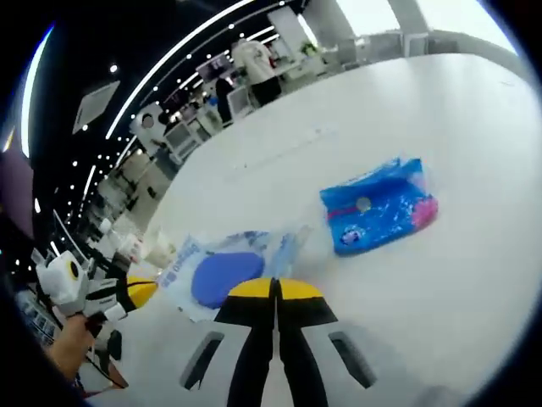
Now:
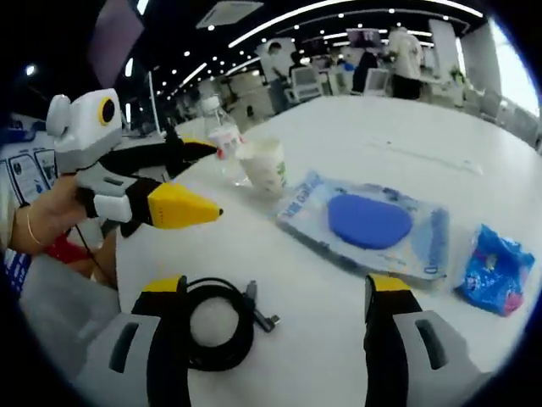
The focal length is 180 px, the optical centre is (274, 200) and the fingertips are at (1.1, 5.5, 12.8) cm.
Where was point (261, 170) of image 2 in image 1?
[160, 258]
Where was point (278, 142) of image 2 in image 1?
[159, 229]
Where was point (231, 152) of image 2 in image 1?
[138, 254]
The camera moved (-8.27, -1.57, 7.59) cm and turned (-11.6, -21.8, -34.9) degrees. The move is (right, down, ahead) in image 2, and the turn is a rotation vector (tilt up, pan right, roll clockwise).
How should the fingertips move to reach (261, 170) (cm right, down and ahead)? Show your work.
Match in image 1: (160, 258)
Lens distortion: too large to triangulate
Estimated depth ≈ 24.7 cm
Right of the camera = (x - centre x) * depth / focal length = (261 - 274) * 24.7 / 180 = -1.8 cm
Down from the camera = (y - centre y) * depth / focal length = (170 - 200) * 24.7 / 180 = -4.1 cm
Offset = (right, down, depth) - fingertips = (-1.8, -4.1, 24.7) - (1.1, 5.5, 12.8) = (-2.9, -9.6, 11.9) cm
Between the fingers? no
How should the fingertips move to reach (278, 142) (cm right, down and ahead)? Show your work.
Match in image 1: (159, 229)
Lens distortion: too large to triangulate
Estimated depth ≈ 25.5 cm
Right of the camera ≈ 0.5 cm
Down from the camera ≈ -8.6 cm
Offset = (right, down, depth) - fingertips = (0.5, -8.6, 25.5) - (1.1, 5.5, 12.8) = (-0.6, -14.1, 12.7) cm
Between the fingers? no
